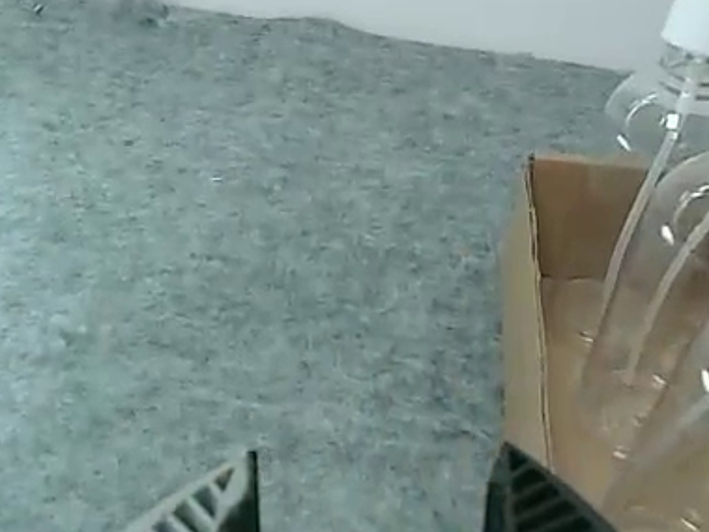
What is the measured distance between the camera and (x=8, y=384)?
27.4cm

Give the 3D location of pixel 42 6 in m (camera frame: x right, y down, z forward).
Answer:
(-0.169, -0.140, 0.472)

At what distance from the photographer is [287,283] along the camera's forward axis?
0.317 metres

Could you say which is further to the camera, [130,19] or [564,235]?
[130,19]

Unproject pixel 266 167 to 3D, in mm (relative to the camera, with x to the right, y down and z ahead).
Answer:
(-38, -42, 371)

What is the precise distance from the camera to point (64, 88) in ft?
1.347

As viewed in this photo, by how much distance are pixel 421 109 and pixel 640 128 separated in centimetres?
17.7

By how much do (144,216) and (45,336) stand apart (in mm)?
72

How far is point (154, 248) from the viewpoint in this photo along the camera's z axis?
0.329m

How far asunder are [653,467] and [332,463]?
3.90 inches

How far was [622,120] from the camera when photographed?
0.252 meters

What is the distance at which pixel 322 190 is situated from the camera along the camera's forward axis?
1.187 feet

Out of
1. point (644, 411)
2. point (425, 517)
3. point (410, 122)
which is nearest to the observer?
point (425, 517)

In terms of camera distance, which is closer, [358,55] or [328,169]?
[328,169]

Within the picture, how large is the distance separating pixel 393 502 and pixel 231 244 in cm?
13.0

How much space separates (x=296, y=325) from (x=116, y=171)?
119mm

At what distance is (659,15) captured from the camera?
0.443 metres

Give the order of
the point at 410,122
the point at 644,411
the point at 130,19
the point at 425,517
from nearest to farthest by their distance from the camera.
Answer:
the point at 425,517, the point at 644,411, the point at 410,122, the point at 130,19

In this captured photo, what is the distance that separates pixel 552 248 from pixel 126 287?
159 mm

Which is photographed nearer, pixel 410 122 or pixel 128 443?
pixel 128 443

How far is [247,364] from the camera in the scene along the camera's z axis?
28.6 centimetres

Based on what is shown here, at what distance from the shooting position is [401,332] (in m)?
0.301

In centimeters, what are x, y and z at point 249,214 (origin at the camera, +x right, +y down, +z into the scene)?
(-4.3, -2.1, 34.6)
